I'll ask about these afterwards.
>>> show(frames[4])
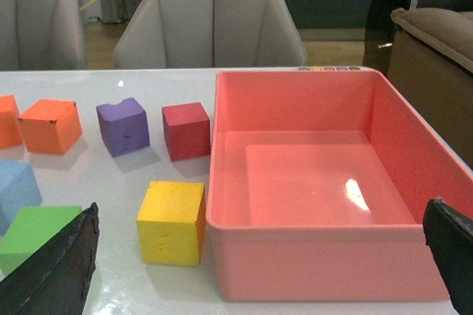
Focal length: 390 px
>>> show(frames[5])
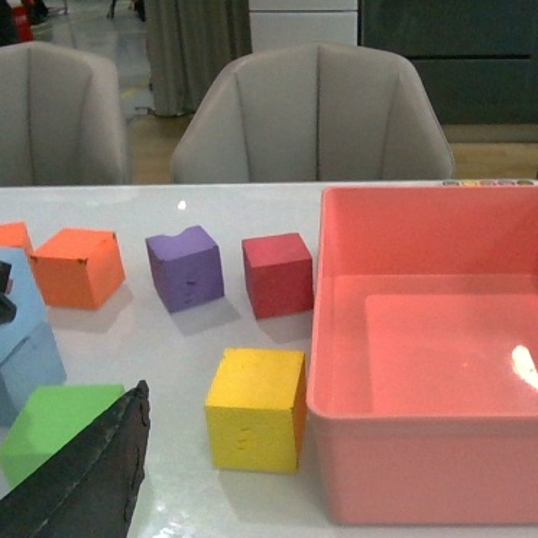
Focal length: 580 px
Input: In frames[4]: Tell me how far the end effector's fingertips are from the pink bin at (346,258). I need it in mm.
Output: 266 mm
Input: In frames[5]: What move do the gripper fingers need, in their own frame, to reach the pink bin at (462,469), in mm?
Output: 75 mm right, 198 mm down, 153 mm forward
